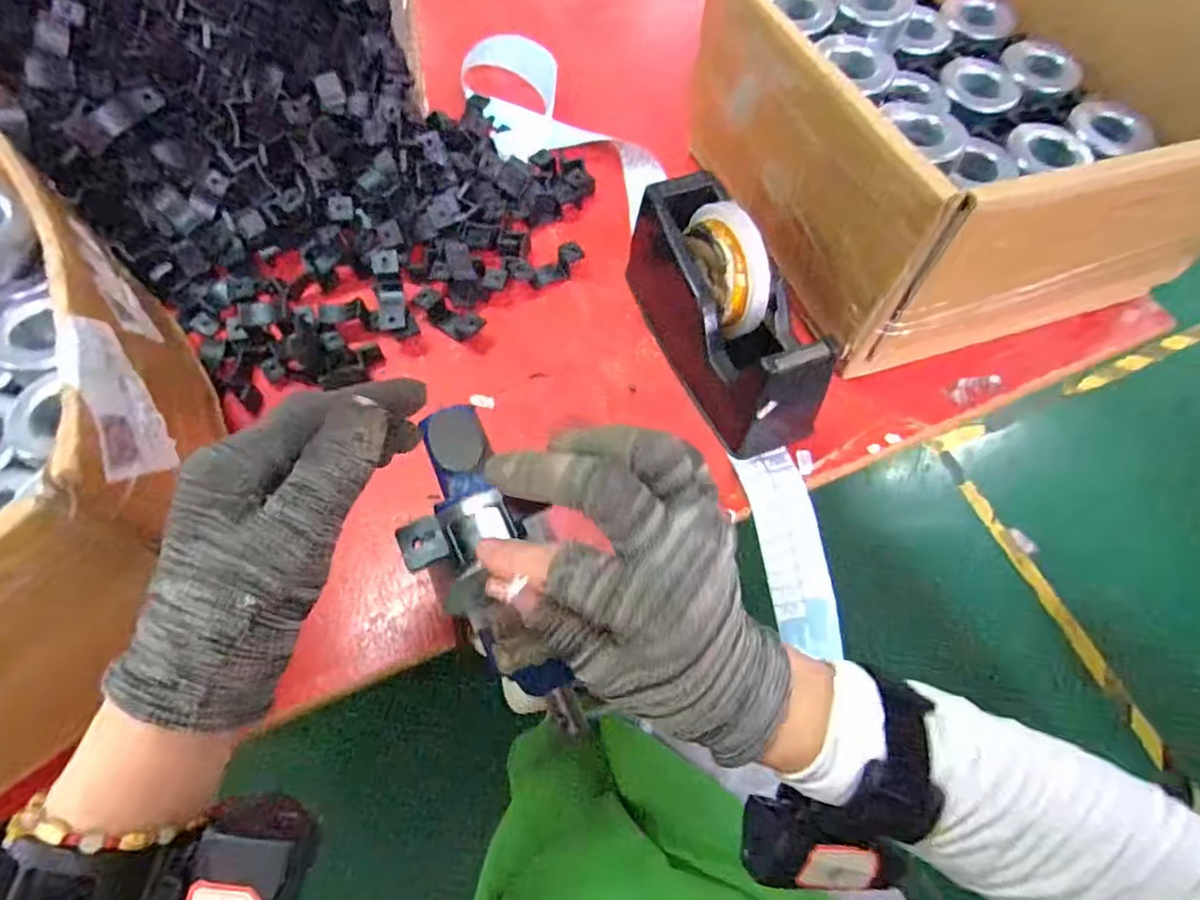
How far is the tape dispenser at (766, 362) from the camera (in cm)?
45.5
